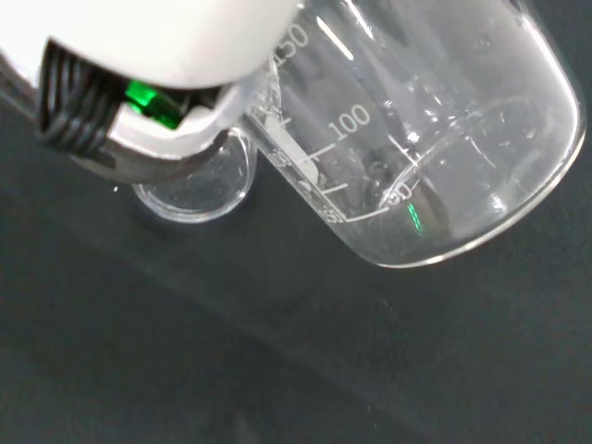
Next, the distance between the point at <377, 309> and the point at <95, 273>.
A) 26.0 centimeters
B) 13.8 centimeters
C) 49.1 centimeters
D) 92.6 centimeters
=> B
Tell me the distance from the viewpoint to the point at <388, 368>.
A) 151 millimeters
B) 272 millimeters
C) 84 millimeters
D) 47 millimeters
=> B
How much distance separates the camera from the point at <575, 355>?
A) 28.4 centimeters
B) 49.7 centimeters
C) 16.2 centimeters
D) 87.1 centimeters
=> A
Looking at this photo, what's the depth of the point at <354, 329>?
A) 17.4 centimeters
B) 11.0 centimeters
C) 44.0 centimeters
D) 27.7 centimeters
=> D
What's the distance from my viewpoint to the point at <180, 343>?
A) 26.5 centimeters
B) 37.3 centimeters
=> A
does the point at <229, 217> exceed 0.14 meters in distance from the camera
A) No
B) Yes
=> B
